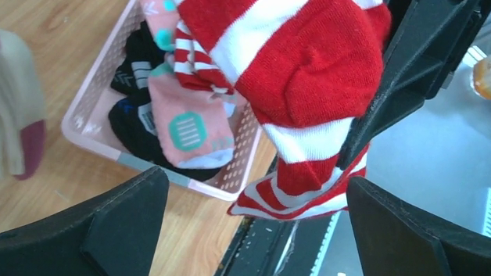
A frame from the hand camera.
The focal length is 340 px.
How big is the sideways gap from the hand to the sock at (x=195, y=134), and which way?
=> Left 8.1 cm
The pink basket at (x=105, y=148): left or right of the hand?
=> Left
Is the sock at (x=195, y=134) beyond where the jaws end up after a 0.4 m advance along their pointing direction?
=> No
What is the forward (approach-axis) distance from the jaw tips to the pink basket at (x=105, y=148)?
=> Around 13.1 cm
